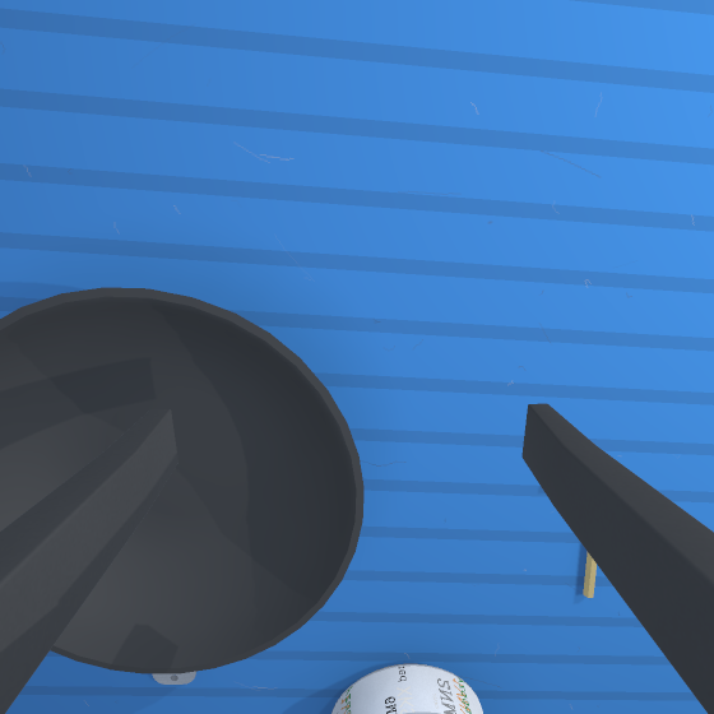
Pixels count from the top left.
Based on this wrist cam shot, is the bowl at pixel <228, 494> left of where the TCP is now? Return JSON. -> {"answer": true}
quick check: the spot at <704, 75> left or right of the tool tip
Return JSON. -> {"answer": "right"}
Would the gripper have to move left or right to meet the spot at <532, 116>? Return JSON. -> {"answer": "right"}
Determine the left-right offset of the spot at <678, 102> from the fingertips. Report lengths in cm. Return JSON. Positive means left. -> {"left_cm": -12.9}
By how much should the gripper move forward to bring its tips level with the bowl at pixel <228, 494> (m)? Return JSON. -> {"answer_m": 0.091}
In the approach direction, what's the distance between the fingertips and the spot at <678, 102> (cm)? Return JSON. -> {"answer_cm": 10.8}
